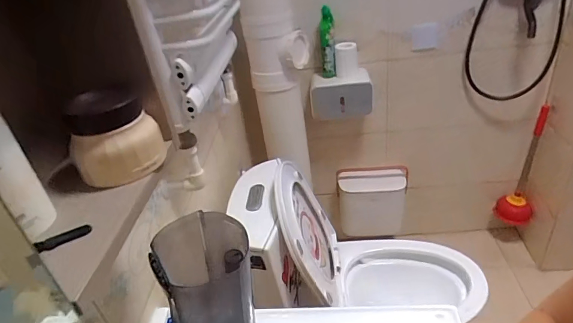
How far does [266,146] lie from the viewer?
1.476 metres

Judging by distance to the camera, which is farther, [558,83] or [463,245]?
[463,245]

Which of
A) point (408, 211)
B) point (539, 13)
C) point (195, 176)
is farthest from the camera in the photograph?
point (408, 211)

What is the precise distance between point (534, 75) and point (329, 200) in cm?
90.5

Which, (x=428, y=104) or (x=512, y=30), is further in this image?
(x=428, y=104)

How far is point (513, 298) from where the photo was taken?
1.502 meters

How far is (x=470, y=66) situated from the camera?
1.372 m

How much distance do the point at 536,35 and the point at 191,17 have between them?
113.5 centimetres

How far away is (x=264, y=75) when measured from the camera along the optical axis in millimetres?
1286

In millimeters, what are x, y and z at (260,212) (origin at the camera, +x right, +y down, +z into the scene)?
(-66, 131, 994)

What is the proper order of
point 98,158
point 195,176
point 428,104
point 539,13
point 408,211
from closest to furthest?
point 98,158 < point 195,176 < point 539,13 < point 428,104 < point 408,211

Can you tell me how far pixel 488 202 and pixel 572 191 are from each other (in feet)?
1.220

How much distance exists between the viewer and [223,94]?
1.083 metres

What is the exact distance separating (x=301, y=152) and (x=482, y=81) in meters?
0.703

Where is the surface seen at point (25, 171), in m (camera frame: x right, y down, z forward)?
(-0.221, 0.008, 0.330)

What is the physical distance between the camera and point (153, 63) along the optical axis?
60.4cm

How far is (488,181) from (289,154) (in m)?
0.886

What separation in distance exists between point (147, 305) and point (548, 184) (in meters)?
1.403

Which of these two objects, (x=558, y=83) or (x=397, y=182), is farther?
(x=397, y=182)

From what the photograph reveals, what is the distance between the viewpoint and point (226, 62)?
3.403ft

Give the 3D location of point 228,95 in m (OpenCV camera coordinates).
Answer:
(-0.161, -0.185, 1.088)

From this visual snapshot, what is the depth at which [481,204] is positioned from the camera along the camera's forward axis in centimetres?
173.0

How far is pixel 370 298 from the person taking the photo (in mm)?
1326
